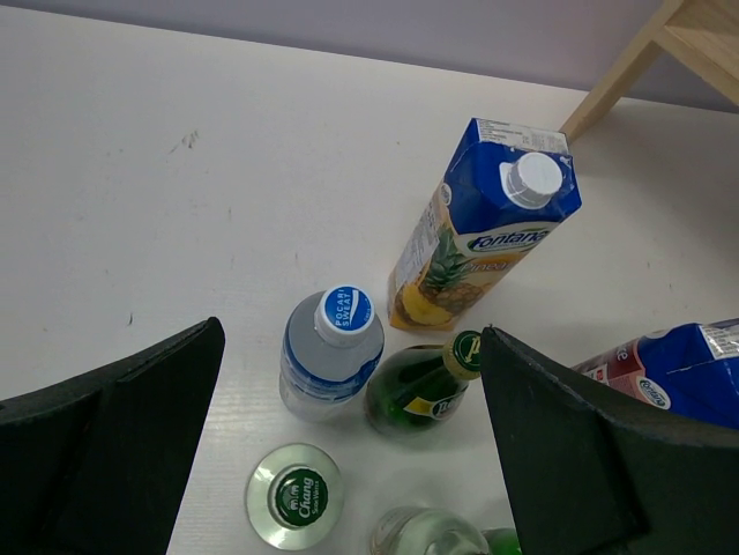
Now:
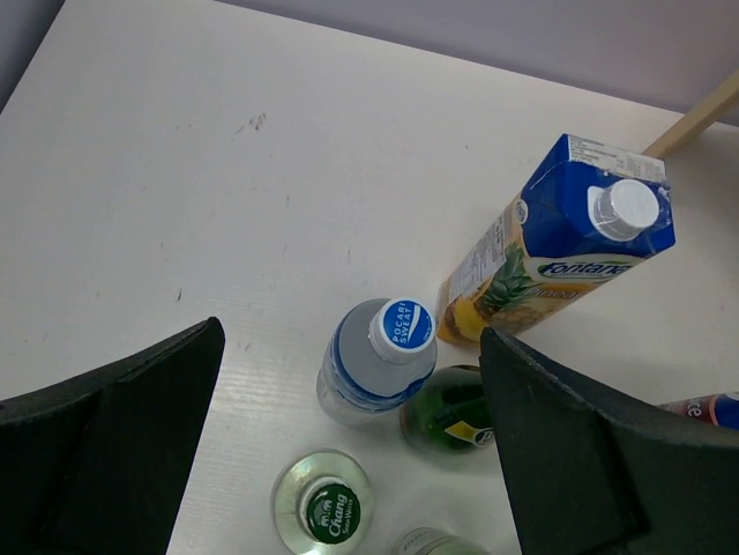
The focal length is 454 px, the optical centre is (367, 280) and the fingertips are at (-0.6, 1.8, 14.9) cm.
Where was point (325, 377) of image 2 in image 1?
[284, 377]
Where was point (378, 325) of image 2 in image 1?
[320, 313]
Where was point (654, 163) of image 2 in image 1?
[555, 136]
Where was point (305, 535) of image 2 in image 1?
[278, 524]
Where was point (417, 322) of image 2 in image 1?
[357, 304]
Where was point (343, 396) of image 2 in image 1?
[302, 389]
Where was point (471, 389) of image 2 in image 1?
[423, 365]
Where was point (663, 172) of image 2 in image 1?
[564, 143]
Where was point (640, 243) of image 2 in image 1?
[551, 209]
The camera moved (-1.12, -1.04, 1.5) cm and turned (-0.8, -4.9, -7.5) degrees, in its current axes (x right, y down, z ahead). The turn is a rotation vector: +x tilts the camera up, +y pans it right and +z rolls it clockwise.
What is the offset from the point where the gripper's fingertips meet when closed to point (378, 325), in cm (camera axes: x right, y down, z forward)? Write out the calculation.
Same point in image 1: (320, 313)
Lens distortion: small
With the camera's turn undone = (320, 313) rotated by (0.8, 4.9, 7.5) degrees = (355, 303)
Parallax in x = 355 − 378 = -23 px
Pixels from centre = 355 − 367 = -12 px
Depth = (focal length × move right − pixels from centre × move ahead) / parallax = (454 × (-1.12) − (-12) × 1.5) / (-23) = (-508.48 − (-18)) / (-23) = -490.48 / (-23) = 21.3 cm
Right of the camera = (x − centre x) × depth / focal length = (378 − 367) × 21.3 / 454 = 0.5 cm
Down from the camera = (y − centre y) × depth / focal length = (325 − 280) × 21.3 / 454 = 2.1 cm
Offset = (right, down, depth) − fingertips = (0.5, 2.1, 21.3) − (-0.6, 1.8, 14.9) = (1.1, 0.3, 6.4) cm
Between the fingers? no
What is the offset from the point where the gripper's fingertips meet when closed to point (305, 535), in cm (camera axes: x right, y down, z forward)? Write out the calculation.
Same point in image 1: (278, 524)
Lens distortion: small
With the camera's turn undone = (278, 524) rotated by (0.8, 4.9, 7.5) degrees = (288, 501)
Parallax in y = 501 − 535 = -34 px
Pixels from centre = 501 − 280 = 221 px
Depth = (focal length × move down − pixels from centre × move ahead) / parallax = (454 × (-1.04) − 221 × 1.5) / (-34) = (-472.16 − 331.5) / (-34) = -803.66 / (-34) = 23.6 cm
Right of the camera ≈ -3.3 cm
Down from the camera ≈ 13.4 cm
Offset = (right, down, depth) − fingertips = (-3.3, 13.4, 23.6) − (-0.6, 1.8, 14.9) = (-2.7, 11.6, 8.7) cm
Between the fingers? no
